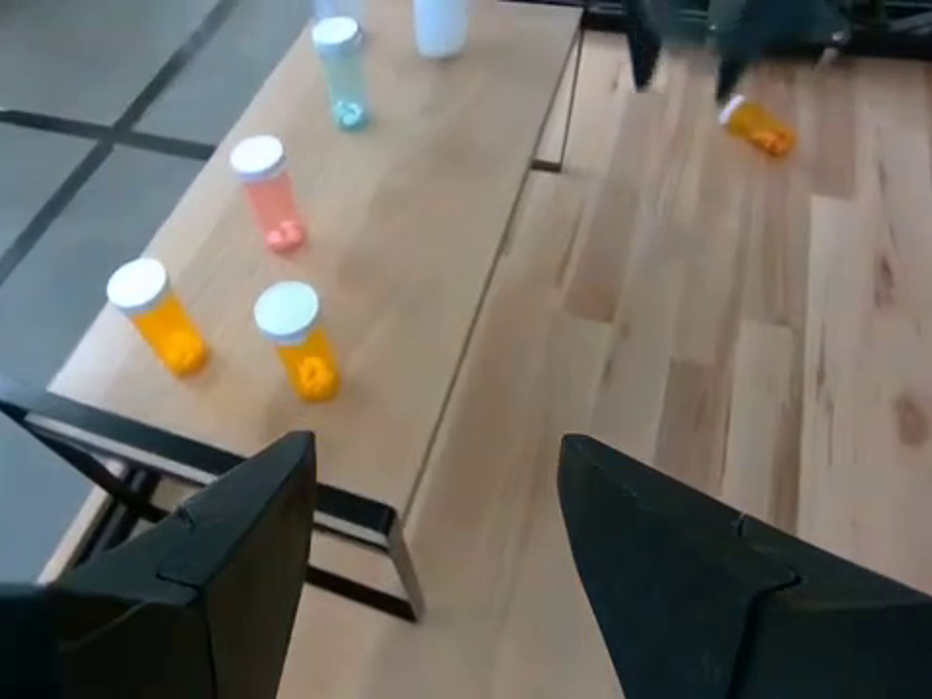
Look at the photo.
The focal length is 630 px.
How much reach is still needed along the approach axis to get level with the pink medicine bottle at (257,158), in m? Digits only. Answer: 0.223
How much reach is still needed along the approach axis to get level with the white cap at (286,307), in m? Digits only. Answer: 0.148
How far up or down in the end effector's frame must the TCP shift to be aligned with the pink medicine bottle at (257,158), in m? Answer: up 0.041
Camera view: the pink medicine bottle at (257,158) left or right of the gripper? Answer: left
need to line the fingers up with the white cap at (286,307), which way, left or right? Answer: left
